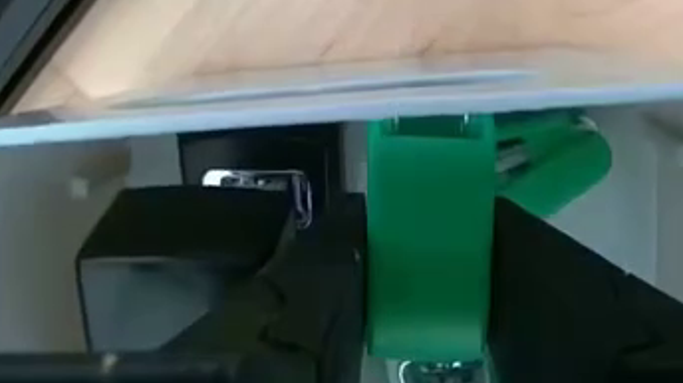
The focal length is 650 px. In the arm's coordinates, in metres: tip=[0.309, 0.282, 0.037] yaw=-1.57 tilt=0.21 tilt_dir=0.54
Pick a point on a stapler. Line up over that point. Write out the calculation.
Stapler: at (427, 233)
Where the gripper would land: (415, 213)
Offset right in the picture ~ 0.002 m
Offset up in the picture ~ 0.006 m, ignoring height (the point only appears below the landing spot because of the viewpoint)
Picture right, in the arm's axes = (cos(yaw), sin(yaw)) = (cos(-1.57), sin(-1.57)) = (0.001, -1.000)
Picture up, in the arm's axes = (-sin(yaw), cos(yaw)) = (1.000, 0.001)
Move = offset right * picture right + offset up * picture up = 0.002 * (0.001, -1.000) + 0.006 * (1.000, 0.001) = (0.006, -0.002) m
Goal = tip + move = (0.309, 0.282) + (0.006, -0.002) = (0.315, 0.280) m
Length of the move = sqrt(0.006**2 + (-0.002)**2) = 0.006 m
Lined up to begin with (within 0.02 m)? 0.006 < 0.02, so yes
